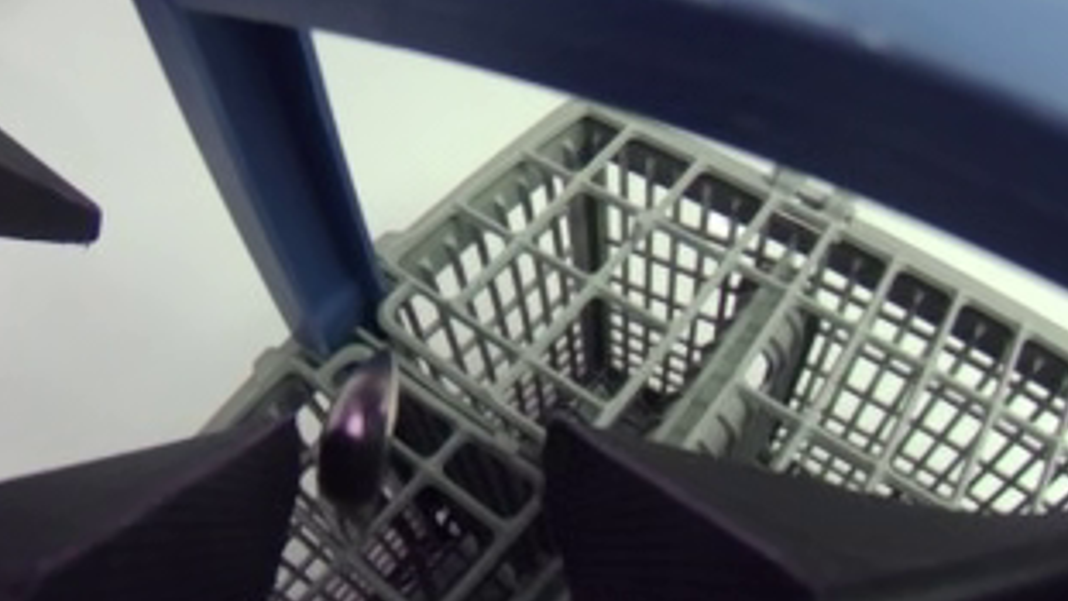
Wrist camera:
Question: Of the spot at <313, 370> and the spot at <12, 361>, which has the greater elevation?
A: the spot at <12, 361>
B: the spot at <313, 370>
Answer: B

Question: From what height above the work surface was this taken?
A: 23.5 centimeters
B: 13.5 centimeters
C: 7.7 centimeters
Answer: A

